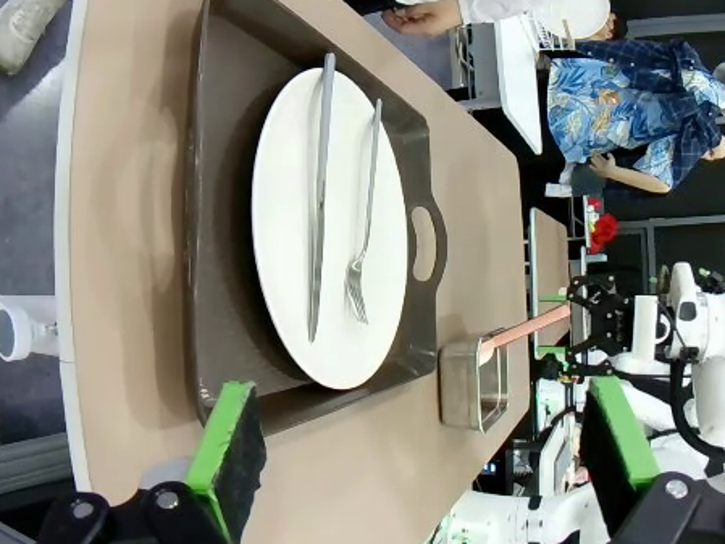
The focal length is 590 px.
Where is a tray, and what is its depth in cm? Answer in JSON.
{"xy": [252, 44], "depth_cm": 39.6}
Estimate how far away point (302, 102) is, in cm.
42.4
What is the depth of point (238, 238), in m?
0.373
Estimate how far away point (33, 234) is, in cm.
101.9
